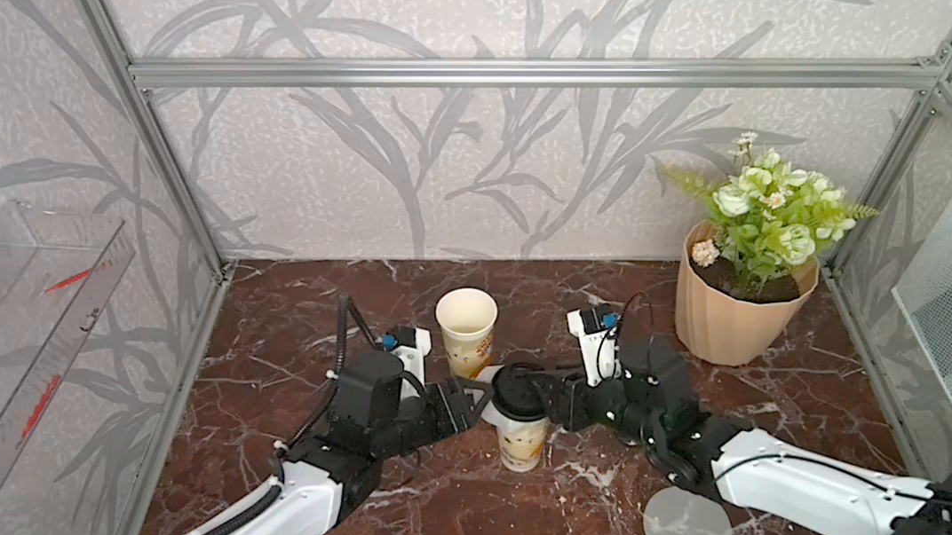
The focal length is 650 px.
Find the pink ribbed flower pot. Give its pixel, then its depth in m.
(722, 317), 0.972 m
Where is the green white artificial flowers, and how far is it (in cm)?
(773, 216), 85.7 cm
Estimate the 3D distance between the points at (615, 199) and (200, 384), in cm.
77.4
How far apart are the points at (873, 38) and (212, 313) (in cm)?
116.7
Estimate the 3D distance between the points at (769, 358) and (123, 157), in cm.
107.2
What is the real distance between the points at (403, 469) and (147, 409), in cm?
43.9
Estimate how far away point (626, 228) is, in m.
1.221
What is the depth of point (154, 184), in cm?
107.1
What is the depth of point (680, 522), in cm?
91.2
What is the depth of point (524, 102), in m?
1.028
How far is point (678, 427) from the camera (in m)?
0.672
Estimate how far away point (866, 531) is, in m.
0.493
